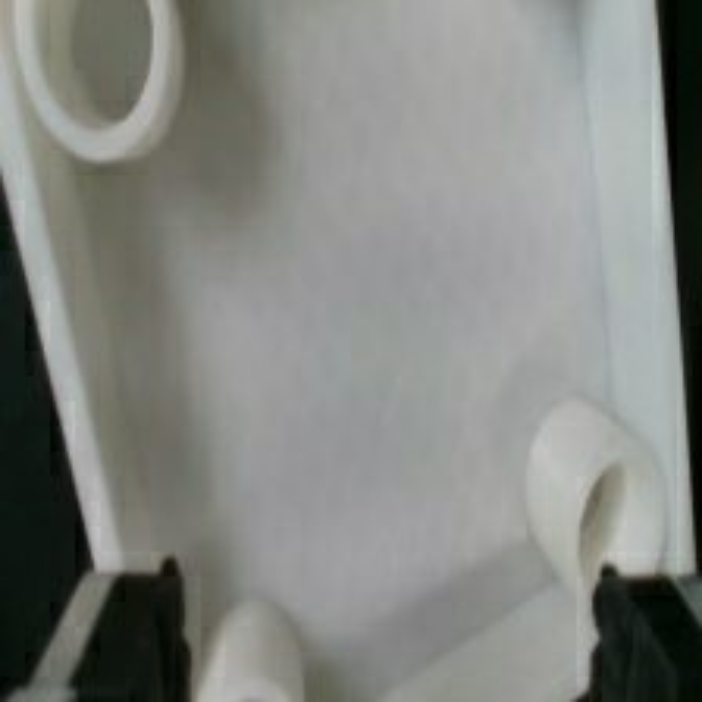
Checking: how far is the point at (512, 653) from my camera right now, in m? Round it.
0.17 meters
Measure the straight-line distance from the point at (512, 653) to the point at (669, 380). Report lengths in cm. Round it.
7 centimeters
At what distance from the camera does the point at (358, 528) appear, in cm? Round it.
16 centimeters
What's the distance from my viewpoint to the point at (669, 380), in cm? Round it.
15 centimeters
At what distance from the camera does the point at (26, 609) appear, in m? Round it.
0.15 meters
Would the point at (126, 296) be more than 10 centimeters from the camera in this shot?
yep
